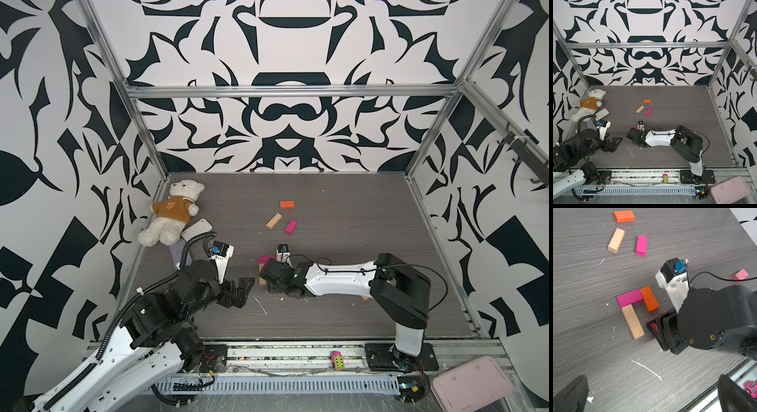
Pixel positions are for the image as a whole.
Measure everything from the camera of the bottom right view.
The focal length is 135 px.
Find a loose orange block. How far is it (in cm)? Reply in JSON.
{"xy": [624, 216], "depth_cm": 42.0}
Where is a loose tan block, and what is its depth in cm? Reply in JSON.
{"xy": [616, 240], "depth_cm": 37.6}
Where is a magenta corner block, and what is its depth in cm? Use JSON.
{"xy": [630, 297], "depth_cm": 32.6}
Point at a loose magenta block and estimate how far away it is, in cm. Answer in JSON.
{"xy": [641, 245], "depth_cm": 39.6}
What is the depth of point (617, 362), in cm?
28.0
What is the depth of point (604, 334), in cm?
29.3
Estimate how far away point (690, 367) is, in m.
0.319
